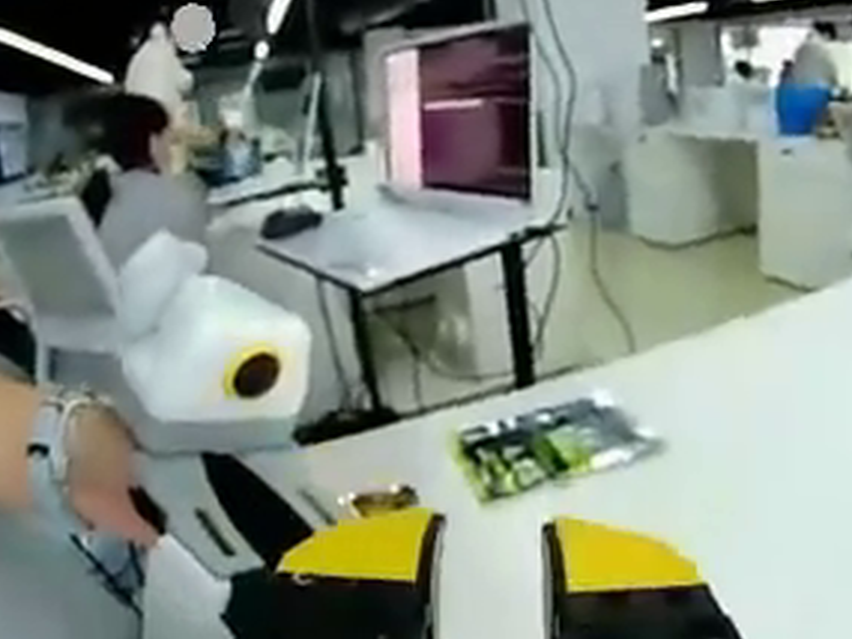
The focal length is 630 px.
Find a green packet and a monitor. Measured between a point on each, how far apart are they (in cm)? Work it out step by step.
Green packet: pixel (521, 452), depth ≈ 50.1 cm
Monitor: pixel (461, 85), depth ≈ 82.7 cm
Gap across the image ≈ 38.3 cm
Depth gap = 82.7 − 50.1 = 32.6 cm
Straight-line distance = √(gap across the image² + depth gap²) = √(38.3² + 32.6²) = 50.3 cm
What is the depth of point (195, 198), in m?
1.510
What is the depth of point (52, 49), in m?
4.168
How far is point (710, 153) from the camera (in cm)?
361.4
